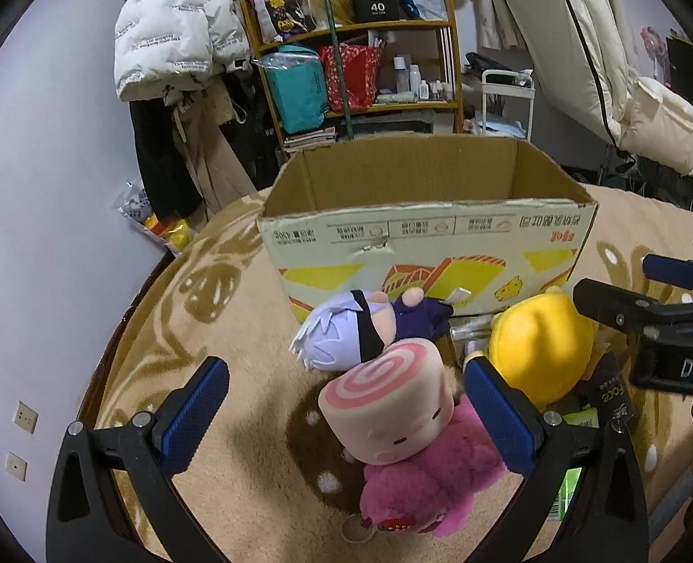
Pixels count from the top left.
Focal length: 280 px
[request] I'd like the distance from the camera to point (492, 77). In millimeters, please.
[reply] 596 millimeters
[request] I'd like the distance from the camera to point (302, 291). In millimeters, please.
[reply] 207 millimeters
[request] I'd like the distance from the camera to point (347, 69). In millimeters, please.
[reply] 737 millimeters
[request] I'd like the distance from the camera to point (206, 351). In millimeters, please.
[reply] 247 millimeters
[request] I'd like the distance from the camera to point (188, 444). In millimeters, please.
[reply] 66 millimeters
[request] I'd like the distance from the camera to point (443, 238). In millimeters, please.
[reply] 165 millimeters
